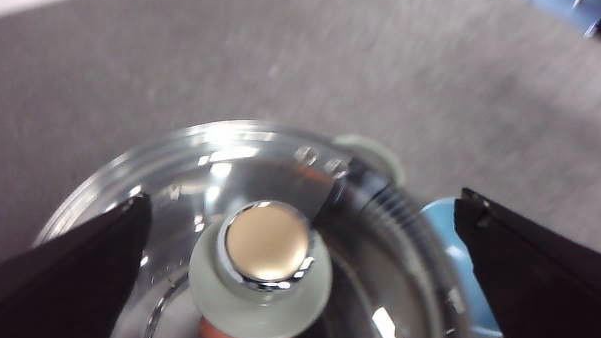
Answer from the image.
Prompt: What's the distance from my viewpoint to the lid seen at 394,298? In centimetres, please. Just the number.
Response: 31.0

Prompt: Which horizontal and vertical shift centers the end effector on the brown egg seen at 212,335? In centimetres, please.
Response: left by 4.7 / down by 11.5

Prompt: In the image from the wrist camera, what shift lines the gripper up on the lid seen at 394,298? In centimetres, please.
Response: right by 6.1 / down by 15.5

Prompt: Distance the end effector must still advance to draw even with the brown egg seen at 212,335? In centimetres, please. Just the number.
Response: 6.3

